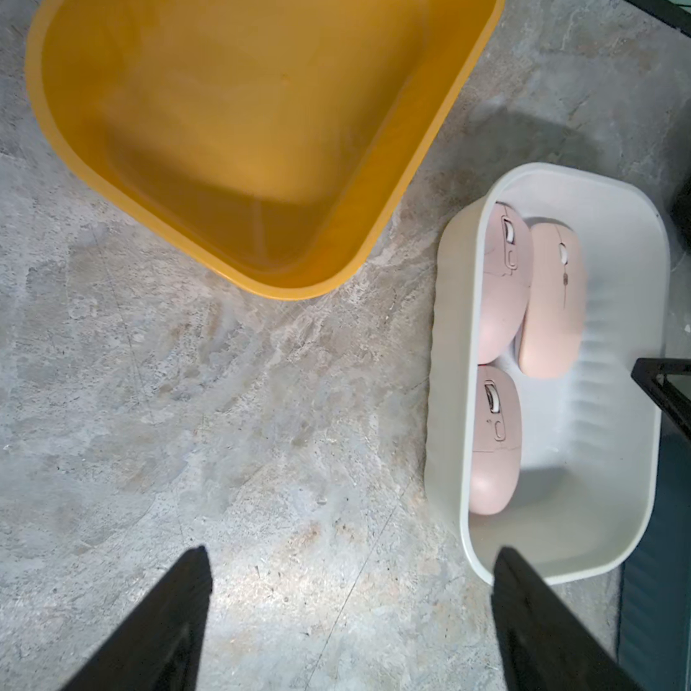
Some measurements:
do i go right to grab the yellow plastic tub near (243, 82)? No
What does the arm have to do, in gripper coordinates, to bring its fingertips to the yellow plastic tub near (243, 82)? Left: 6.5cm, up: 9.8cm, forward: 22.7cm
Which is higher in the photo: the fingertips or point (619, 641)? The fingertips
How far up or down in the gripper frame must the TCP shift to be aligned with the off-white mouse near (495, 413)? Down: 9.9cm
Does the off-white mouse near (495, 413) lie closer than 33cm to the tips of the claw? Yes
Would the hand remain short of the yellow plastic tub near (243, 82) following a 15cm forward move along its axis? Yes
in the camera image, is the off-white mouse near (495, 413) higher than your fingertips Yes
